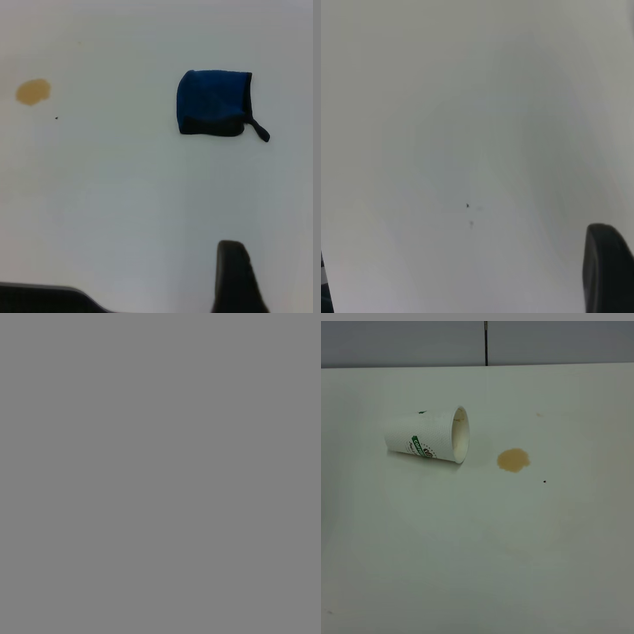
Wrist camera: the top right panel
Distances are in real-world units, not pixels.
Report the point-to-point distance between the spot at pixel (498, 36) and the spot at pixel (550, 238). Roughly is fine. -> The spot at pixel (550, 238) lies at a distance from the spot at pixel (498, 36) of about 240 millimeters.
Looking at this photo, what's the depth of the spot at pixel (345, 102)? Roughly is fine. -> From where the picture was taken, the spot at pixel (345, 102) is about 534 millimeters away.
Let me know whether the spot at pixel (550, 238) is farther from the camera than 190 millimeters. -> yep
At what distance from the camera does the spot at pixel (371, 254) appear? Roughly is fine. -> The range from the camera to the spot at pixel (371, 254) is 514 millimeters.
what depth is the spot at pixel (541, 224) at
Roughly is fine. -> From the lens, the spot at pixel (541, 224) is about 443 millimeters away.
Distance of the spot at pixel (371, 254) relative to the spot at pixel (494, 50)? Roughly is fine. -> Going straight from the spot at pixel (494, 50) to the spot at pixel (371, 254) covers 297 millimeters.
